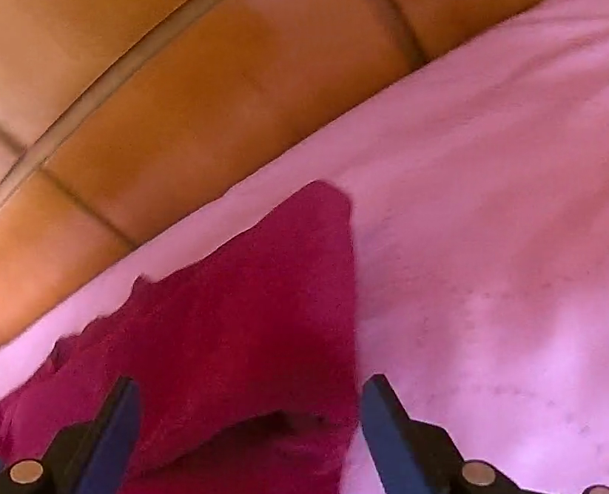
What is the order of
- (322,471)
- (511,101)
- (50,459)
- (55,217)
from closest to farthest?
(50,459) < (322,471) < (511,101) < (55,217)

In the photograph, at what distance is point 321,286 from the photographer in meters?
0.218

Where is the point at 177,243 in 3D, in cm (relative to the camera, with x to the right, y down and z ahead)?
(-11.9, -0.4, 42.1)

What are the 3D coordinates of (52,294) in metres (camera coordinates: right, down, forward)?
(-0.351, 0.065, 0.569)

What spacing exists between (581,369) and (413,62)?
14.07 inches

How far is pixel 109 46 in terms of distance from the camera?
14.82 inches

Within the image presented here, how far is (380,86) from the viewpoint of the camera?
1.424 ft

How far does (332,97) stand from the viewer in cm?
43.9

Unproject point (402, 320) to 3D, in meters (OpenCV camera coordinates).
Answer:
(0.046, 0.033, 0.207)

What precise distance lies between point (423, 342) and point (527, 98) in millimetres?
175

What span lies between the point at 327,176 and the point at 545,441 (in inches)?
9.78

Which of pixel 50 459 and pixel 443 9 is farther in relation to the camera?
pixel 443 9

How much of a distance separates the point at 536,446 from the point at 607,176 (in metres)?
0.129

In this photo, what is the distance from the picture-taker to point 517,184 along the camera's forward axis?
21.8cm

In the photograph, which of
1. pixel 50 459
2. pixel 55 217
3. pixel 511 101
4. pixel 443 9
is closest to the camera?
pixel 50 459

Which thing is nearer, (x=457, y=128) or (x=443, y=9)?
(x=457, y=128)

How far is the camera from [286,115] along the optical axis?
17.65 inches

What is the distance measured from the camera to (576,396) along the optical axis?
0.137 m

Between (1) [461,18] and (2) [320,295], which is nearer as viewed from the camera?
(2) [320,295]

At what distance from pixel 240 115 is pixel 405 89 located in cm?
16.9

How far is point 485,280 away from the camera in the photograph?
0.193 m

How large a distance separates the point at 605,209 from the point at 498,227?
5.5 cm

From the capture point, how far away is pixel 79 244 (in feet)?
1.714
